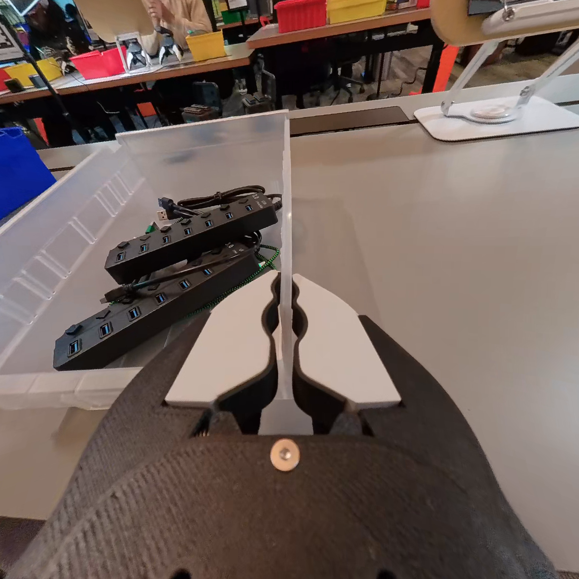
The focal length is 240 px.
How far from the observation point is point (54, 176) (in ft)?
1.82

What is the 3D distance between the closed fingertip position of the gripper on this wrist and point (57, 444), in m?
0.21

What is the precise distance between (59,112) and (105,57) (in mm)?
499

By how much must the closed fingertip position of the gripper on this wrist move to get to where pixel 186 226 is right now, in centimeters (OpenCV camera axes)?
(-10.3, -5.6, 10.2)

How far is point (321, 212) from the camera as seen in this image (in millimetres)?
319

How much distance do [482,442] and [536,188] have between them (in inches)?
12.62

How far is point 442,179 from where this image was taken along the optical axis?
0.34 meters

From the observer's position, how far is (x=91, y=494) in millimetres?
48

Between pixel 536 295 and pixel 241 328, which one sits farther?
pixel 536 295

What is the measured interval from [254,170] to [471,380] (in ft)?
1.04

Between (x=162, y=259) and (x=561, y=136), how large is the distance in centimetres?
58.8

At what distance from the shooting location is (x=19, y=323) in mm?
178

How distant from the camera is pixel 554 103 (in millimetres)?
446

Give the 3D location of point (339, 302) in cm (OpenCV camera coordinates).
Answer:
(2.1, 0.6, 10.2)

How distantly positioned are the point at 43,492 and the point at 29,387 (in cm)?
7.7

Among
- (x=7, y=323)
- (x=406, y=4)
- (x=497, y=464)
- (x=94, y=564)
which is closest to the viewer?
(x=94, y=564)

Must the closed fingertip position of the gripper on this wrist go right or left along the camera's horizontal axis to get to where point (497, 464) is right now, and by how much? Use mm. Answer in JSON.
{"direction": "right", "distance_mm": 122}

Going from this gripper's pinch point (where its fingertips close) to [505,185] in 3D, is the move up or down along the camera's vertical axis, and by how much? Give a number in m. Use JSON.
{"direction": "up", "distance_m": 0.124}

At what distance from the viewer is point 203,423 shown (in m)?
0.06

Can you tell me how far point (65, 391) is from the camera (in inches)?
5.44

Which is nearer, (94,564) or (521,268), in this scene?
(94,564)

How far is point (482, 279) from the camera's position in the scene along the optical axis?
222mm

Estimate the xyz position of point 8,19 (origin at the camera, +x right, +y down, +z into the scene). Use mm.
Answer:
(-1445, -1389, 1249)

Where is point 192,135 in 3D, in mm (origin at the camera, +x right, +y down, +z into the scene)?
(-116, -184, 291)

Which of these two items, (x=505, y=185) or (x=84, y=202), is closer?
(x=84, y=202)

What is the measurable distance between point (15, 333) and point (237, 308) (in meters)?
0.19

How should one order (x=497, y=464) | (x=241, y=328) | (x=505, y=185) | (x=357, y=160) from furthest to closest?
(x=357, y=160), (x=505, y=185), (x=497, y=464), (x=241, y=328)
